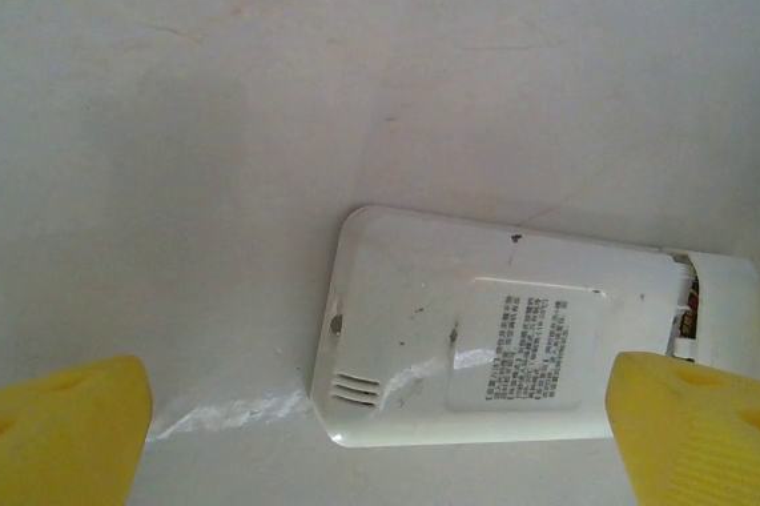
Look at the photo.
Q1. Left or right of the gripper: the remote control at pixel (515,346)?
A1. right

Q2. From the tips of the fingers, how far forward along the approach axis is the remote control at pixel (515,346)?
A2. about 2.5 cm

